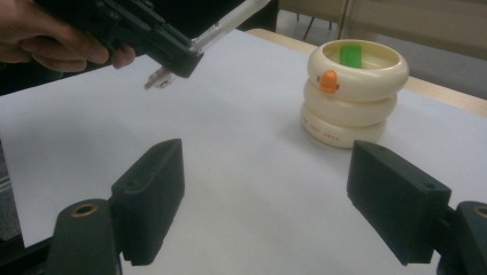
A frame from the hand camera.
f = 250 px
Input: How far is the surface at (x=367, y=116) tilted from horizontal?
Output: around 84°
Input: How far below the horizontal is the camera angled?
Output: around 41°
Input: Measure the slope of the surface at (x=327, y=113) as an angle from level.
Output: around 84°
